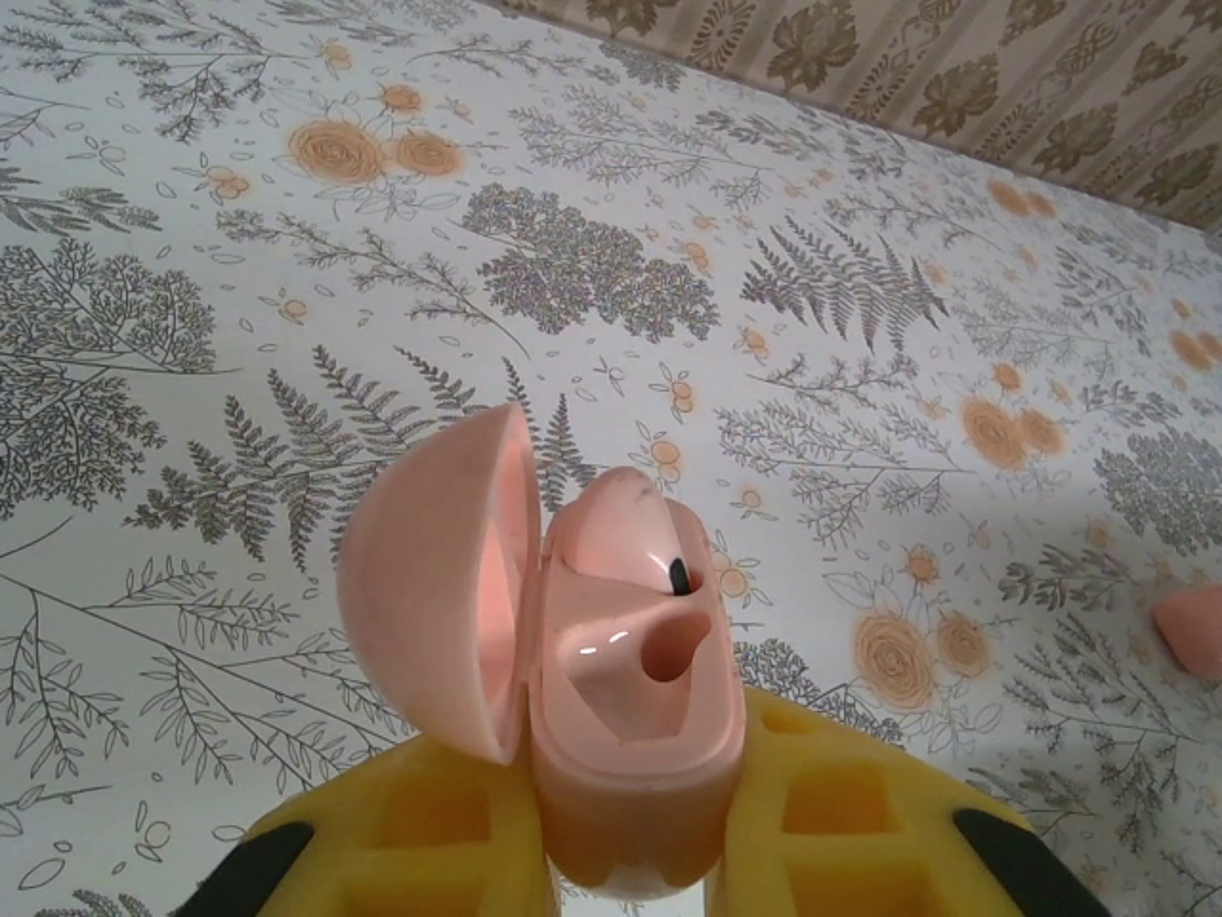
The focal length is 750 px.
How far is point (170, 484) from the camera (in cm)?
23.4
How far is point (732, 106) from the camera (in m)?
0.485
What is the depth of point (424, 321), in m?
0.303
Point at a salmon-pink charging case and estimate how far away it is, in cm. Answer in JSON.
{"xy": [592, 635], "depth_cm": 7.7}
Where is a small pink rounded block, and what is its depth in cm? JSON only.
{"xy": [1190, 612], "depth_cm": 37.4}
